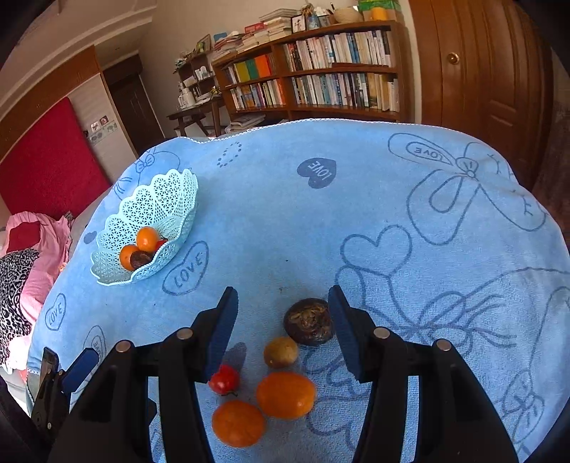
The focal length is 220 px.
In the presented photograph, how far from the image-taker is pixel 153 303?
0.740ft

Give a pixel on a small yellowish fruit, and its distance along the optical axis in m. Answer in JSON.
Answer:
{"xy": [280, 352], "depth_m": 0.145}

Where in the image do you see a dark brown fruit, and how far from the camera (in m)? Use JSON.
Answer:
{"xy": [309, 321], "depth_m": 0.156}

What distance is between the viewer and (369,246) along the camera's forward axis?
0.211m

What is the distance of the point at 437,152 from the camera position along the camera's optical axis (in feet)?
0.939

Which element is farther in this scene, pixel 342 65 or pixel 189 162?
pixel 342 65

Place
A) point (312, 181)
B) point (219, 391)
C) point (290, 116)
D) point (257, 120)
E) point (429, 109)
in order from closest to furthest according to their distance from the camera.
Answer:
point (219, 391) → point (312, 181) → point (429, 109) → point (290, 116) → point (257, 120)

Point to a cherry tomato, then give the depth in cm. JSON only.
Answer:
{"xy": [223, 379], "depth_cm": 13.8}

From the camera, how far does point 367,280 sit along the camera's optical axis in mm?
188

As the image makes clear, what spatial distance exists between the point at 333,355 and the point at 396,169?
268 millimetres

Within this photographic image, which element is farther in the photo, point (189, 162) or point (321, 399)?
point (189, 162)

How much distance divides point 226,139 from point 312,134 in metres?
0.211

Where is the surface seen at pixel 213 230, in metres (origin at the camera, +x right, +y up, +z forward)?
(-0.094, 0.007, 0.286)

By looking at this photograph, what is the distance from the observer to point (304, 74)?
44.51 inches

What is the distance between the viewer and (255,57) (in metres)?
1.295

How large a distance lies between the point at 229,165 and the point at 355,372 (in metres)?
0.411

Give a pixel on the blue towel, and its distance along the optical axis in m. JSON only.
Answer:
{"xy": [356, 199], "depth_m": 0.260}

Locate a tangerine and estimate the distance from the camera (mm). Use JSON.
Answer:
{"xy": [286, 394], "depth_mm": 116}

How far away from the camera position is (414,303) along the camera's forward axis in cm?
16.0

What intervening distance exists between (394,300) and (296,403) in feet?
0.383

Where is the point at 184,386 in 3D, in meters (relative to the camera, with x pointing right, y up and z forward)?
(-0.030, -0.045, 0.049)

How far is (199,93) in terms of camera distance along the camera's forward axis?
2053mm
